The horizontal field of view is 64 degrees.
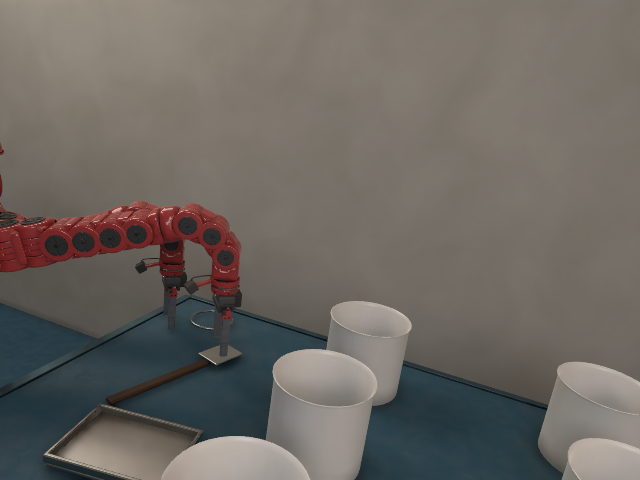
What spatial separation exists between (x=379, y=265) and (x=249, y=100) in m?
0.893

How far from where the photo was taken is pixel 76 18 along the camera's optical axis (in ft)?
7.967

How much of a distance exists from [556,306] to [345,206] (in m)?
0.893

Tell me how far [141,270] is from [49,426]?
48.6 cm

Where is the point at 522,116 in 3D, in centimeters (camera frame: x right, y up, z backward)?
(71.7, 43.7, -181.4)

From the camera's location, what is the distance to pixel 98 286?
2738 mm

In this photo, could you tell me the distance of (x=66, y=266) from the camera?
2795 mm

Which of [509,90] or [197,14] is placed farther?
[197,14]

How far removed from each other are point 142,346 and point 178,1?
1.593 m

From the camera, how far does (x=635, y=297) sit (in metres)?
1.802

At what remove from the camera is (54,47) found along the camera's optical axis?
2.512 m

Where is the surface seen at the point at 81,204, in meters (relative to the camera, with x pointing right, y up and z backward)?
(-1.239, 0.184, -2.661)

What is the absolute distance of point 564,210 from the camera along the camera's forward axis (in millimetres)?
1827

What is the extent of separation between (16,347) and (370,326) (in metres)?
2.148

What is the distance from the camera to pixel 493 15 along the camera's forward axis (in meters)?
1.781

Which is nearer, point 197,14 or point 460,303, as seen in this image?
point 460,303

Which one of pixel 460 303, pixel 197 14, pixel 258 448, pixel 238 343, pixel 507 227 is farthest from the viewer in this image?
pixel 197 14

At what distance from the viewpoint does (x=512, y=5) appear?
1754 millimetres

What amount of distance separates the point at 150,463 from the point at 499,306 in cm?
146.8

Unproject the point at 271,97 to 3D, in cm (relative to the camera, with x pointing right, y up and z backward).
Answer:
(-20.3, 59.8, -214.9)

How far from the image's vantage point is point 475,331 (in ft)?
6.685

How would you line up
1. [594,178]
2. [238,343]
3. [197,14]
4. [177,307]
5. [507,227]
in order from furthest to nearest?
[197,14] > [507,227] > [594,178] > [177,307] > [238,343]

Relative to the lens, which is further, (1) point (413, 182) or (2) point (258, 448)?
(1) point (413, 182)
